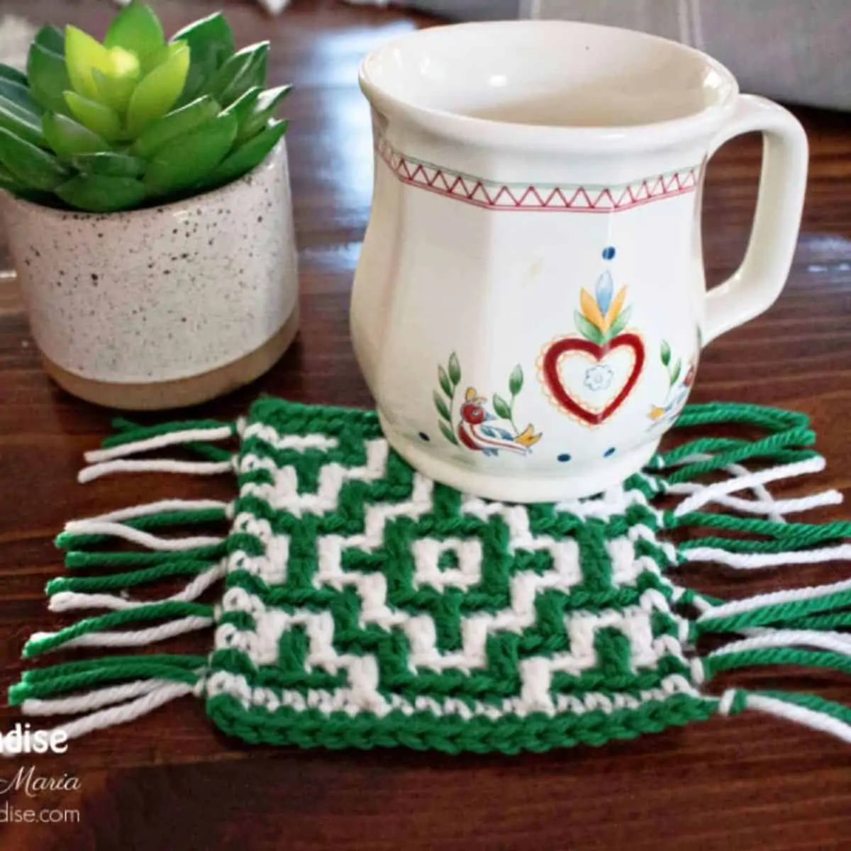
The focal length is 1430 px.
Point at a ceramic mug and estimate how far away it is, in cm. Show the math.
Pixel: (552, 246)
Edge pixels: (477, 494), (617, 31)
Apparent span = √((617 − 477)² + (494 − 31)²) = 484 px
Physical span ≈ 11.7 cm
Depth = focal length × physical span / apparent span = 1430 × 11.7 / 484 = 34.6 cm
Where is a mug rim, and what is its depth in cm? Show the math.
Pixel: (547, 132)
Edge pixels: (361, 89), (731, 111)
Apparent span = √((731 − 361)² + (111 − 89)²) = 371 px
Physical span ≈ 8.1 cm
Depth = focal length × physical span / apparent span = 1430 × 8.1 / 371 = 31.2 cm
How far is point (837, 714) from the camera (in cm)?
31.6
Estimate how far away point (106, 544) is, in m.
0.36
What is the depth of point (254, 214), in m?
0.39
